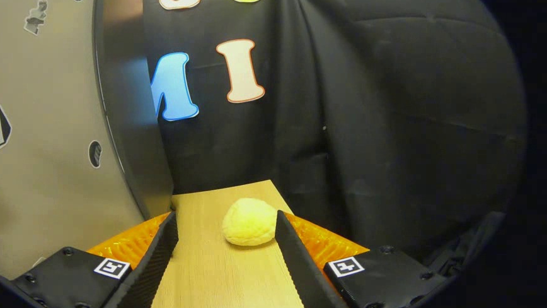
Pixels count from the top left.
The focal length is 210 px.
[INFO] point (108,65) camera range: 21 cm
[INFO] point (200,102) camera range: 72 cm
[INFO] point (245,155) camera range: 88 cm
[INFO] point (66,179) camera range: 13 cm
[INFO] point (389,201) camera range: 74 cm
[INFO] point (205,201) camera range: 70 cm
